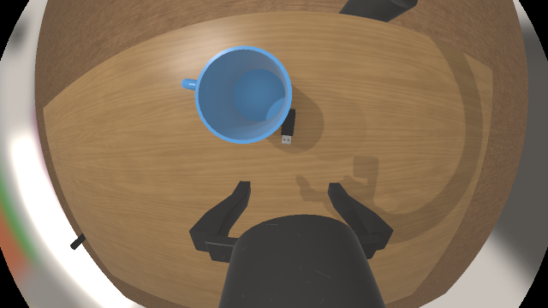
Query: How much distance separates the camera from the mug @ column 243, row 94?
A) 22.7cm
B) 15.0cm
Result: A)
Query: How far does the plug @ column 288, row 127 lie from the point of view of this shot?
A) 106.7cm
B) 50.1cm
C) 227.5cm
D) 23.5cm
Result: D)
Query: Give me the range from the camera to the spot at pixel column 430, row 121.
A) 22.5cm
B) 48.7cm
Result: A)
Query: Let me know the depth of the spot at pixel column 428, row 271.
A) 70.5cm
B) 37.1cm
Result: B)
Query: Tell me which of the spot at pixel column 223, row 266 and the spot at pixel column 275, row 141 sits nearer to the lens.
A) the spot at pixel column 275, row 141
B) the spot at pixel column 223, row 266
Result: A)
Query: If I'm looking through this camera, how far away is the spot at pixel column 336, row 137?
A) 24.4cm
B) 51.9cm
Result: A)
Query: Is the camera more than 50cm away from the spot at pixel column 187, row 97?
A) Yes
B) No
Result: B)
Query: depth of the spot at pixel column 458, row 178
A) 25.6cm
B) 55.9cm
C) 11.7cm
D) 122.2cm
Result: A)
